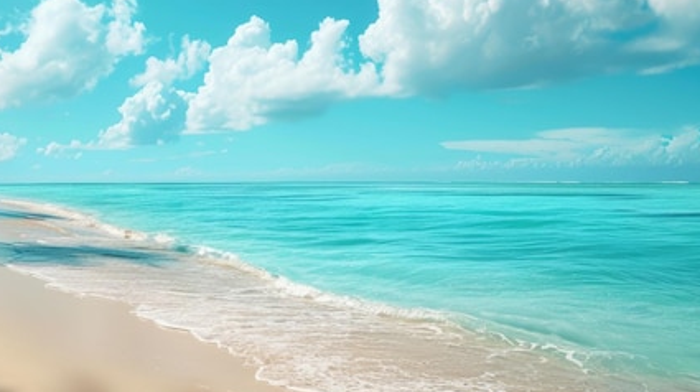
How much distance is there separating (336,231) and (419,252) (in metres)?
6.54

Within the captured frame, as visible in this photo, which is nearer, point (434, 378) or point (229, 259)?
point (434, 378)

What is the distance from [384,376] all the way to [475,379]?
2.56 ft

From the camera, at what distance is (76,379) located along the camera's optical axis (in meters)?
3.64

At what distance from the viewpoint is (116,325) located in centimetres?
539

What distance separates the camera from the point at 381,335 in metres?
6.23

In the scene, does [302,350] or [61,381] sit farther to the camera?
[302,350]

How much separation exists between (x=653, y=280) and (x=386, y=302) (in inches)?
240

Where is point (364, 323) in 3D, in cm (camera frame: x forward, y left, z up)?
(682, -16, -152)

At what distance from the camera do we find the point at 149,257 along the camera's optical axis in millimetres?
11726

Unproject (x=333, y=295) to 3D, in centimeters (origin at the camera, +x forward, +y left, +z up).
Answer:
(882, 27, -154)

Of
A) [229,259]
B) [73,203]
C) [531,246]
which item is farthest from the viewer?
[73,203]

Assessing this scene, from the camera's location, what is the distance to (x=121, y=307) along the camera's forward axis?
6340mm

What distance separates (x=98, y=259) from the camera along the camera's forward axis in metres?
10.5

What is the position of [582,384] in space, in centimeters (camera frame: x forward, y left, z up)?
(504, -196, -160)

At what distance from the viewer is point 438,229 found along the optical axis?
21.7 metres

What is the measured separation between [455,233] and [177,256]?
1101cm

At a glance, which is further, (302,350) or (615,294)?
(615,294)

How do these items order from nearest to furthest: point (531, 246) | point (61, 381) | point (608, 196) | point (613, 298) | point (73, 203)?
point (61, 381) < point (613, 298) < point (531, 246) < point (73, 203) < point (608, 196)

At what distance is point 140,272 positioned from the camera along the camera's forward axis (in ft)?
30.8

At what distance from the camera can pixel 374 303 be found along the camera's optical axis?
8.24 m

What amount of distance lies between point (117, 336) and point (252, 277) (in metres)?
5.34

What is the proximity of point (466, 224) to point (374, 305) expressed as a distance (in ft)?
55.0
